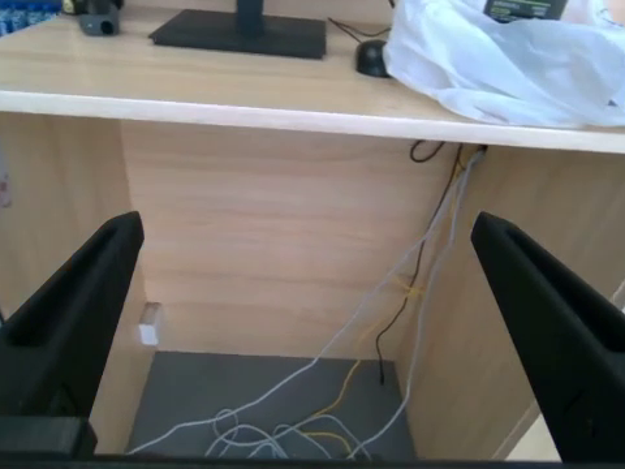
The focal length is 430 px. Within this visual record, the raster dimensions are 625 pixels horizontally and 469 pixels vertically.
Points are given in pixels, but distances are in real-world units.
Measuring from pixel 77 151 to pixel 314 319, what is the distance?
0.752m

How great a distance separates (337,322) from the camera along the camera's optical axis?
1.196 metres

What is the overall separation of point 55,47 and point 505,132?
49.4 cm

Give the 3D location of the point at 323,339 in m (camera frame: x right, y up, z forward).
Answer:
(0.027, -0.308, 1.232)

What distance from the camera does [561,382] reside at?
0.307ft

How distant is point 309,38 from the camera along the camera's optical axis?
570 mm

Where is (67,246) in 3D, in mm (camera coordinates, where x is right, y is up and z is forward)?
(-404, -21, 657)

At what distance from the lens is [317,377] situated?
120.1cm

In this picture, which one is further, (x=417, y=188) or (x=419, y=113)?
(x=417, y=188)

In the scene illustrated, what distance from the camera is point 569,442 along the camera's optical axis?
9.1 centimetres

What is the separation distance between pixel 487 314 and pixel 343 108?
1.946 ft

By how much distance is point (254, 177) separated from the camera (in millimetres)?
913

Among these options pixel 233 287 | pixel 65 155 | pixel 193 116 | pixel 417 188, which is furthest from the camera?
pixel 233 287

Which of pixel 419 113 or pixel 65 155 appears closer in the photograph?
pixel 419 113

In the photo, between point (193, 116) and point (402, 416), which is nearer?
point (193, 116)

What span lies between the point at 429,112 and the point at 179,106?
0.229m

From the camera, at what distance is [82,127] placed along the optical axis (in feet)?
2.190

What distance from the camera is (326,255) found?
106.0 cm

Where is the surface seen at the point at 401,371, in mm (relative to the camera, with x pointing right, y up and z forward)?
(249, -394, 1216)

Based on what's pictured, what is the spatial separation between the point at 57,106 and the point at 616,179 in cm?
65.0

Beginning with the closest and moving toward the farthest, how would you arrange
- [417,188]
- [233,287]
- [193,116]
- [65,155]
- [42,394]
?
[42,394] < [193,116] < [65,155] < [417,188] < [233,287]

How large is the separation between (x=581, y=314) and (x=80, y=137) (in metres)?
0.742

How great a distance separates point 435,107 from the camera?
418 millimetres
